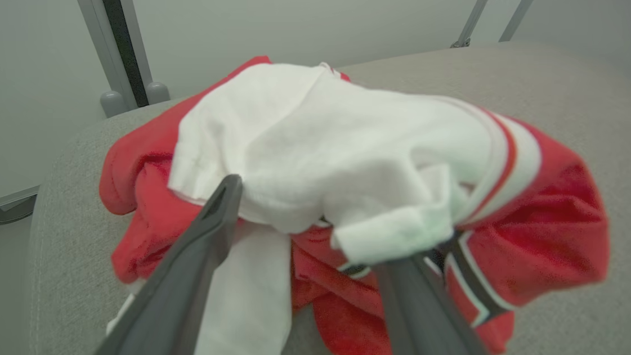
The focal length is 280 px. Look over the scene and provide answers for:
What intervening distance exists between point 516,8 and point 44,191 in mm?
1220

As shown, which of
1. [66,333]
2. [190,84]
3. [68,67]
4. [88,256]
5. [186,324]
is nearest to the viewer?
[186,324]

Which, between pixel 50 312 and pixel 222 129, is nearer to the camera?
pixel 222 129

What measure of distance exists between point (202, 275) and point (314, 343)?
10.1cm

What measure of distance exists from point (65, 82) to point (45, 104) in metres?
0.051

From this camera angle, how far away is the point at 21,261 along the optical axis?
0.462 meters

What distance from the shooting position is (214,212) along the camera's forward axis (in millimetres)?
84

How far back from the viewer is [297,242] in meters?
0.115

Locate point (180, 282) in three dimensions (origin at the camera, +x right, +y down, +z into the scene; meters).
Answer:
(-0.031, 0.024, 0.062)

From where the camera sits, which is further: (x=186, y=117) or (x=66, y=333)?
(x=66, y=333)

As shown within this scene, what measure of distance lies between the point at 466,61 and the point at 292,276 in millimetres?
477

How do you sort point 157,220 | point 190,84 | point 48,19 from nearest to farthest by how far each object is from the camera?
1. point 157,220
2. point 48,19
3. point 190,84

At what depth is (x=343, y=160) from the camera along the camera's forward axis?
87mm

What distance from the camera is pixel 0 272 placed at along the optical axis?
1.454 ft

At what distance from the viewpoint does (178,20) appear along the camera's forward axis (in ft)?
1.486

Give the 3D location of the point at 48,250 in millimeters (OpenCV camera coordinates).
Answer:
(-187, 52, 175)

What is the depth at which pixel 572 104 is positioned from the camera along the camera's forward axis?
0.380 metres

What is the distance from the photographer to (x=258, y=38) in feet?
1.845

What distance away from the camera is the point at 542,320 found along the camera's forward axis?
168 mm

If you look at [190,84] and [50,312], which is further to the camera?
[190,84]

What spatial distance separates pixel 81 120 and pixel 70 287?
453mm

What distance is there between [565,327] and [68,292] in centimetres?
30.2

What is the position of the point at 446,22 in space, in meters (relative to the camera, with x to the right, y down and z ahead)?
(0.417, -0.496, 0.877)
